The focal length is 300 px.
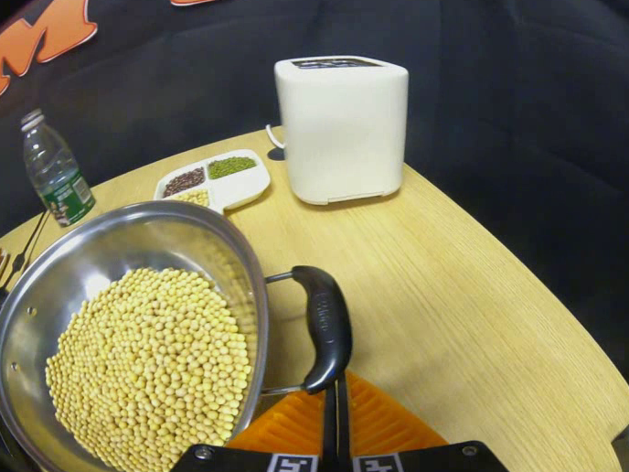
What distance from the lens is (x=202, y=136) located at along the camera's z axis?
0.572m

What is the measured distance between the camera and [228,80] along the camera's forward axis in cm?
51.3

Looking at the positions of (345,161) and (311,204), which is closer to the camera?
(345,161)

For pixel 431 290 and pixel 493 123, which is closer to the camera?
pixel 431 290

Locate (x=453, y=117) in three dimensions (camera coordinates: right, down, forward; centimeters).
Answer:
(35.4, -35.4, 64.2)

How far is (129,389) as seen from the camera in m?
0.159

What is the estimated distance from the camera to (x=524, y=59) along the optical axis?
40.1 centimetres

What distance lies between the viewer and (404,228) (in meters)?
0.282

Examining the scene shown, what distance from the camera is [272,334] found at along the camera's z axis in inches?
8.03

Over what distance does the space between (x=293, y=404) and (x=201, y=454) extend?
0.052 m

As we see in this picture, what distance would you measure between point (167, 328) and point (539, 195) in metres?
0.763

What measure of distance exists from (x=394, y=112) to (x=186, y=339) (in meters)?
0.282

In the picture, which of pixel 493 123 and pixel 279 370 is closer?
pixel 279 370

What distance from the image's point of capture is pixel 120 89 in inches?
16.81

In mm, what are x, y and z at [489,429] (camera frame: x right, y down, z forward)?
(109, 138, 121)

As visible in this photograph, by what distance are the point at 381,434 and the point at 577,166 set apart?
0.698m

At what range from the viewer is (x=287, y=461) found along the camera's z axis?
59mm

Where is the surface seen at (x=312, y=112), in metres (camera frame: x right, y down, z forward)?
(-0.003, -0.124, 0.238)

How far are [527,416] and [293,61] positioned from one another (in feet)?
1.493

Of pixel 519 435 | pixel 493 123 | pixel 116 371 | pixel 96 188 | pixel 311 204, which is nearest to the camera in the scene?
pixel 519 435

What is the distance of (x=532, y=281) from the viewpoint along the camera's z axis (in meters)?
0.210

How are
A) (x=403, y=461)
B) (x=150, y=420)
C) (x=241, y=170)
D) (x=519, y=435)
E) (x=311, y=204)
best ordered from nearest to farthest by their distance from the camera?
(x=403, y=461)
(x=519, y=435)
(x=150, y=420)
(x=311, y=204)
(x=241, y=170)

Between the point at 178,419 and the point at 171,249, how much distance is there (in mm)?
168
